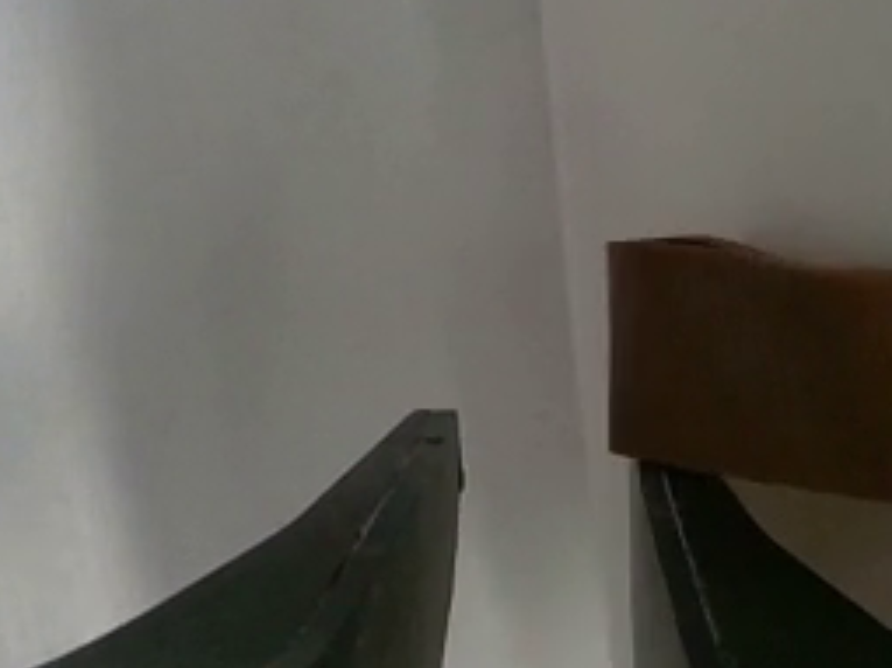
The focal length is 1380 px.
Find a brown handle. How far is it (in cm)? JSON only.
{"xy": [781, 368], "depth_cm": 11.7}
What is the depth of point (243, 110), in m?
0.29
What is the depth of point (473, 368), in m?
0.32
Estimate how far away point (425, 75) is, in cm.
31.6
